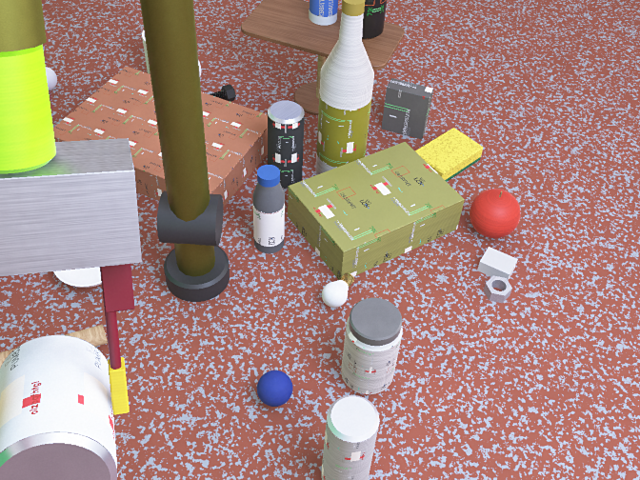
Input: The can at <350, 439> — depth, in millimetres? Just the number.
Output: 744
Input: Would the bottle at <345, 94> be more than 700 millimeters from the camera in this shot?
Output: yes
Input: From the camera, how far is the block at <497, 264>, in millimetres? Just the number.
Output: 1059
Input: How far is the can at <350, 439> away from the bottle at <345, 94>, in millimetres? Just the number.
Output: 502
Input: Of the point at <211, 351> and the point at <374, 97>, which lies nearer to the camera?
Output: point at <211, 351>
Input: camera to the point at <217, 140> distance pls
Use millimetres. Just the number.
Output: 1161
Input: What depth would a depth sensor at the camera report for the point at <487, 334>, in millimetres? Just the number.
Output: 1000
Input: Tell me the distance from the camera to the point at <213, 132>. Use millimetres. Just the number.
Output: 1173
